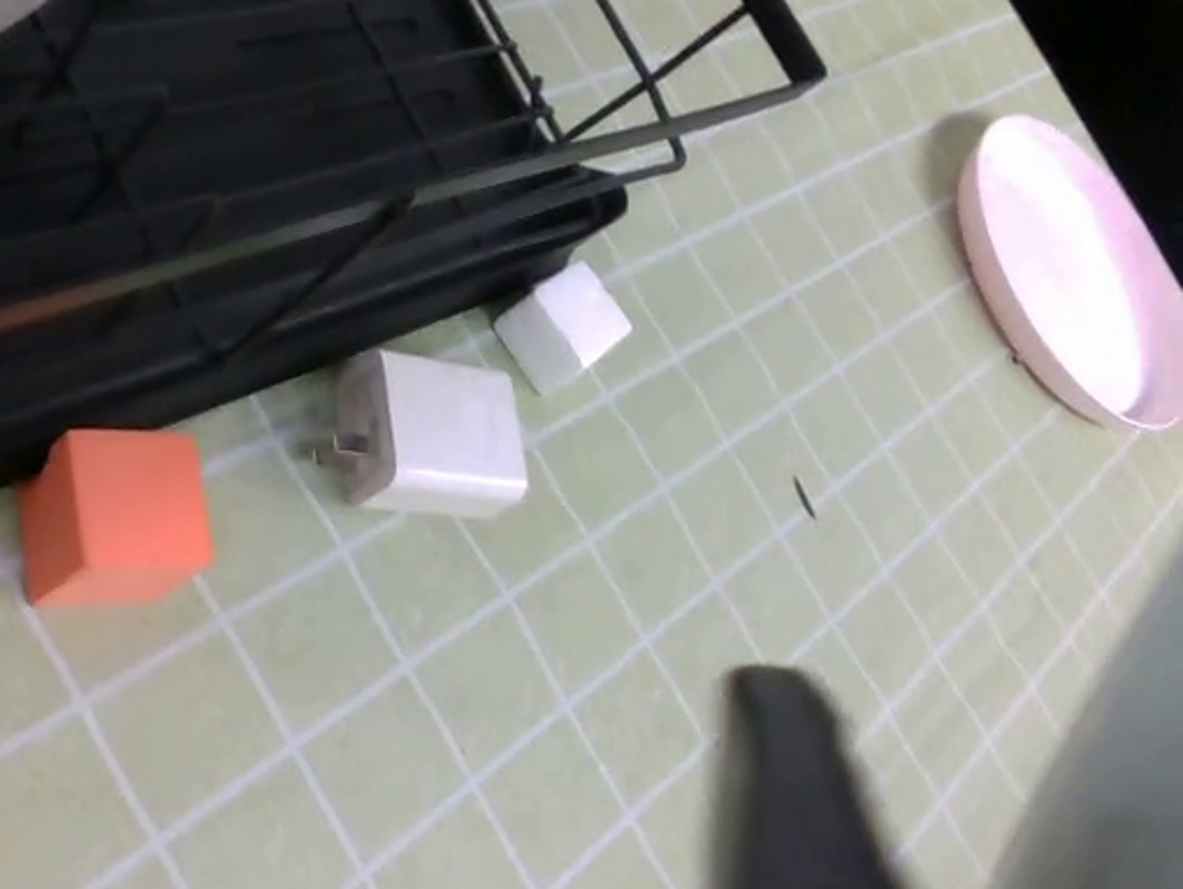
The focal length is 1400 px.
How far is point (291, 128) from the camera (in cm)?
47.0
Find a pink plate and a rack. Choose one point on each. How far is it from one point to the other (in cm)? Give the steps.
Pink plate: pixel (1070, 261), depth ≈ 81.2 cm
Rack: pixel (163, 119), depth ≈ 44.5 cm
Offset in the image plane ≈ 45.2 cm
Depth offset = 81.2 - 44.5 = 36.7 cm
Total distance = sqrt(offset in the image plane^2 + depth offset^2) = sqrt(45.2^2 + 36.7^2) = 58.2 cm
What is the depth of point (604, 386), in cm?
53.4
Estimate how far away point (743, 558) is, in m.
0.538
